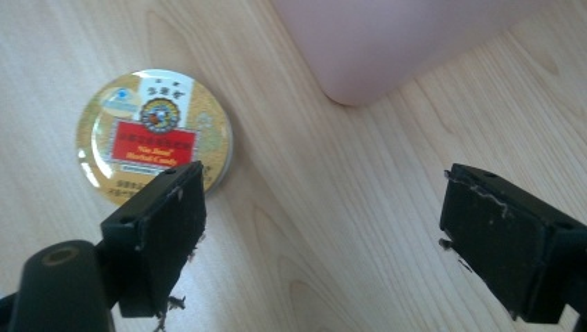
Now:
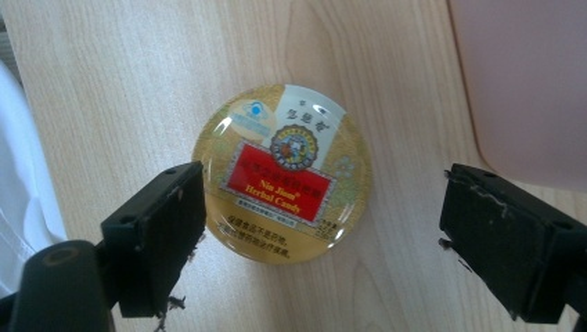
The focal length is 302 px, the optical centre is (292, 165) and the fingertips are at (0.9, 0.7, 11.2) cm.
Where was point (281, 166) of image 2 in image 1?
[152, 132]
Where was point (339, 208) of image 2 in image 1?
[208, 152]
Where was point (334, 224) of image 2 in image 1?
[207, 167]
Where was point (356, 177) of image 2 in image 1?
[216, 126]
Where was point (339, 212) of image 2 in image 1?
[209, 156]
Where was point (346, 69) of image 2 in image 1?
[202, 57]
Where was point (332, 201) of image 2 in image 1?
[201, 148]
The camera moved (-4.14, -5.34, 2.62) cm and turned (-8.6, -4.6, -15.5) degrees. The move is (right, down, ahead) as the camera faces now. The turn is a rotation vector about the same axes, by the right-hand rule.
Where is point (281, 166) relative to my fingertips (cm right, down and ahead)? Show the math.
Same point in image 1: (152, 132)
Lens distortion: small
With the camera's turn undone = (152, 132) rotated by (8.6, 4.6, 15.5) degrees = (196, 54)
Disparity in y = 54 - 166 = -112 px
Pixels from centre = 54 - 165 = -111 px
Depth = (focal length · move down - pixels from centre · move ahead) / disparity = (302 · (-5.34) - (-111) · 2.62) / (-112) = (-1612.68 - (-290.82)) / (-112) = -1321.86 / (-112) = 11.8 cm
Right of the camera = (x - centre x) · depth / focal length = (281 - 292) · 11.8 / 302 = -0.4 cm
Down from the camera = (y - centre y) · depth / focal length = (166 - 165) · 11.8 / 302 = 0.0 cm
Offset = (right, down, depth) - fingertips = (-0.4, 0.0, 11.8) - (0.9, 0.7, 11.2) = (-1.3, -0.7, 0.6) cm
Between the fingers? maybe
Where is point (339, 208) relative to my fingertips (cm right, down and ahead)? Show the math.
Same point in image 1: (208, 152)
Lens distortion: small
With the camera's turn undone = (208, 152) rotated by (8.6, 4.6, 15.5) degrees = (244, 88)
Disparity in y = 88 - 208 = -120 px
Pixels from centre = 88 - 165 = -77 px
Depth = (focal length · move down - pixels from centre · move ahead) / disparity = (302 · (-5.34) - (-77) · 2.62) / (-120) = (-1612.68 - (-201.74)) / (-120) = -1410.94 / (-120) = 11.8 cm
Right of the camera = (x - centre x) · depth / focal length = (339 - 292) · 11.8 / 302 = 1.8 cm
Down from the camera = (y - centre y) · depth / focal length = (208 - 165) · 11.8 / 302 = 1.7 cm
Offset = (right, down, depth) - fingertips = (1.8, 1.7, 11.8) - (0.9, 0.7, 11.2) = (0.9, 1.0, 0.6) cm
Between the fingers? maybe
